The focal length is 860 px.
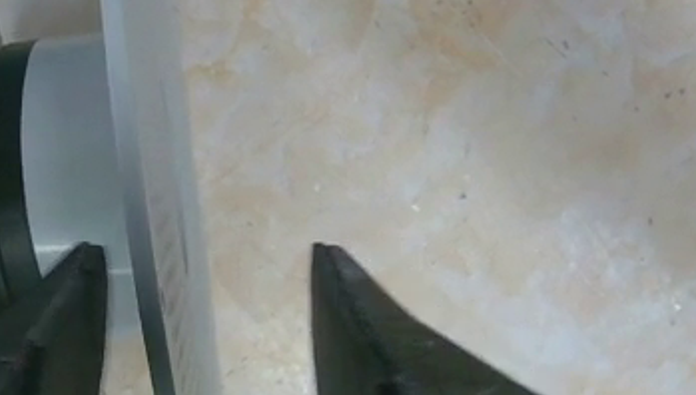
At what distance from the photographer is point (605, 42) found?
0.341m

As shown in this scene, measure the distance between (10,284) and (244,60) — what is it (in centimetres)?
16.9

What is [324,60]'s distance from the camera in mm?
327

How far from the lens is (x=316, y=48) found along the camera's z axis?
1.069 ft

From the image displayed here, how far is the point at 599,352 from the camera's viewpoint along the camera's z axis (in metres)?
0.352

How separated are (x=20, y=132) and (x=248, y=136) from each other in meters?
0.158

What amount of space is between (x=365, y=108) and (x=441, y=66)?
0.033m

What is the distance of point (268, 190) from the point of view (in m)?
0.328

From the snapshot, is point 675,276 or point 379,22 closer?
point 379,22

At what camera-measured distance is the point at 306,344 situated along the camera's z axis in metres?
0.336

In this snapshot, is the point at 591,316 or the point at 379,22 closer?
the point at 379,22

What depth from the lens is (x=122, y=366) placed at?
0.327 meters

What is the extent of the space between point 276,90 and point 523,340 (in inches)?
5.29

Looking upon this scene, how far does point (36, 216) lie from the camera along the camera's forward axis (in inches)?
6.68

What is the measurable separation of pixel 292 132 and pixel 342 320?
0.222 metres

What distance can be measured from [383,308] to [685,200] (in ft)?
0.873

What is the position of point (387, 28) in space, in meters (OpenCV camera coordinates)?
(0.014, -0.064, 0.329)

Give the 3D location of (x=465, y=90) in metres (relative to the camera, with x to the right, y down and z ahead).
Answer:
(0.043, -0.041, 0.335)

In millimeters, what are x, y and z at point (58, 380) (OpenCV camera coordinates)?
(-31, 20, 91)

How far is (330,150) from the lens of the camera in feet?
1.083
